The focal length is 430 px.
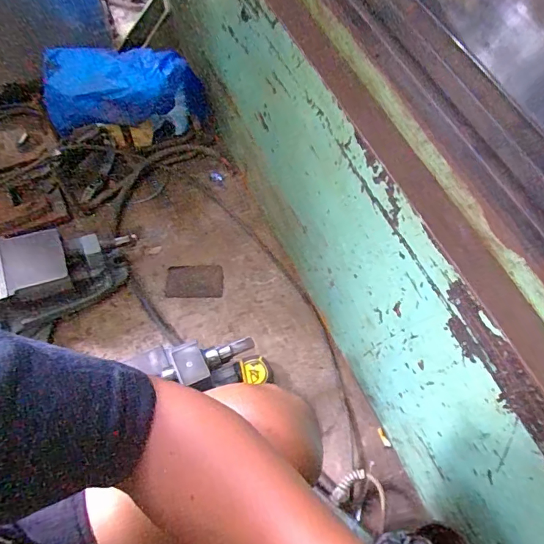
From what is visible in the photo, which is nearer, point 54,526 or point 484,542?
point 54,526

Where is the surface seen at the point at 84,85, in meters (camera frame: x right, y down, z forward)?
(-0.371, -0.369, 0.855)

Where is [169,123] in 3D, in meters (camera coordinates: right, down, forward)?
(-0.238, -0.346, 1.007)

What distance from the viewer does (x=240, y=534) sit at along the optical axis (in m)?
0.260

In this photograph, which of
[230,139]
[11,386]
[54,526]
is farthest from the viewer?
[230,139]

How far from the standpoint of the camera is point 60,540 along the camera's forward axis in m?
0.362

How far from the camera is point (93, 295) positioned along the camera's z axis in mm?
851

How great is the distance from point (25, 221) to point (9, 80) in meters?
0.308

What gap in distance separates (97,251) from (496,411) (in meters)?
0.701

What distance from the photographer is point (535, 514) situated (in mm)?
446

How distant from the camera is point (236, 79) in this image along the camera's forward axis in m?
0.814

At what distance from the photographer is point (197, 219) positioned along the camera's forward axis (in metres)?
0.998

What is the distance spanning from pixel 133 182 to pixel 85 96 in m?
0.203

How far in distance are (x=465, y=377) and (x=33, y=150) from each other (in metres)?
1.020

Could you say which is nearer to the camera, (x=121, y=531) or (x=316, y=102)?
(x=121, y=531)

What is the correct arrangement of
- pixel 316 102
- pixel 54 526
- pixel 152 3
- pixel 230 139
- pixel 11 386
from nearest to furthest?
1. pixel 11 386
2. pixel 54 526
3. pixel 316 102
4. pixel 230 139
5. pixel 152 3

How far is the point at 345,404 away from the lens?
32.90 inches

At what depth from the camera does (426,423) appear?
1.977 ft

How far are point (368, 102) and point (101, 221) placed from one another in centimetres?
70.8

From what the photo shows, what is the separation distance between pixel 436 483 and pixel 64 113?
1.005 metres

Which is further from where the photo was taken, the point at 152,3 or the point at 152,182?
the point at 152,3

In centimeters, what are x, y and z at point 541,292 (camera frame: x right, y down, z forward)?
(23.6, 1.8, 38.0)

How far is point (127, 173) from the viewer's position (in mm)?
1012
